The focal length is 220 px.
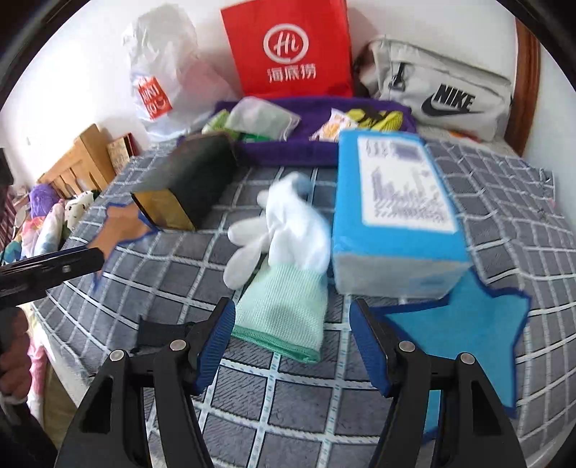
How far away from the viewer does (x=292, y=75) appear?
1.105 feet

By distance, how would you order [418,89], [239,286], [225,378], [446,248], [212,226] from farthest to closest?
1. [418,89]
2. [212,226]
3. [239,286]
4. [225,378]
5. [446,248]

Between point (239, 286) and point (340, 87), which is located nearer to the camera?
point (239, 286)

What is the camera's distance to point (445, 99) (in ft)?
0.878

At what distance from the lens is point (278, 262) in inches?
6.47

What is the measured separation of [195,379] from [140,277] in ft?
0.602

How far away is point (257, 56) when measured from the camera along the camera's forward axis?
31.1 centimetres

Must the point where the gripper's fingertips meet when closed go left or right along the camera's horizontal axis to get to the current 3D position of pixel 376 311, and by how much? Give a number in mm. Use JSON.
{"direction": "right", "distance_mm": 59}

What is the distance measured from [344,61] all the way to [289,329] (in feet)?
1.417

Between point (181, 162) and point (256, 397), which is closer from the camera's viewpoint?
point (256, 397)

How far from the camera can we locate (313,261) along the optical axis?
0.518 feet

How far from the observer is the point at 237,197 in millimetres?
246

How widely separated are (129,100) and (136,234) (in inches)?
26.16

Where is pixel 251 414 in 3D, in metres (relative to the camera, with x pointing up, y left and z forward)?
(-0.112, 0.027, 0.114)

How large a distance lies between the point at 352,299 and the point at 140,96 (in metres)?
0.553

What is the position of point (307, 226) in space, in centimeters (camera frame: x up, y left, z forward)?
(1.4, -1.2, 16.6)

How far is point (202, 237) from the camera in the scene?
0.708 ft

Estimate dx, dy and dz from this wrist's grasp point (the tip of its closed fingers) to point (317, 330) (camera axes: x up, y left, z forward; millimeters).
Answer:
(-19, -15, 8)

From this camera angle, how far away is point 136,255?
21.5 centimetres

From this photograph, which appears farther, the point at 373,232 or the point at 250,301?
the point at 250,301

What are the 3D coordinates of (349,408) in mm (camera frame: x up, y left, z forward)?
(-103, -36, 109)

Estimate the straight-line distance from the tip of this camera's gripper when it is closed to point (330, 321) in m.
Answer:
0.034

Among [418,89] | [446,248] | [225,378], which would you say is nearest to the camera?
[446,248]

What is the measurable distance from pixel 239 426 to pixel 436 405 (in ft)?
0.431

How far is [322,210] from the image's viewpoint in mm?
216

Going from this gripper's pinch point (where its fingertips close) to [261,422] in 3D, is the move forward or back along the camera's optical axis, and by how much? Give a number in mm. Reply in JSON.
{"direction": "back", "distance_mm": 19}
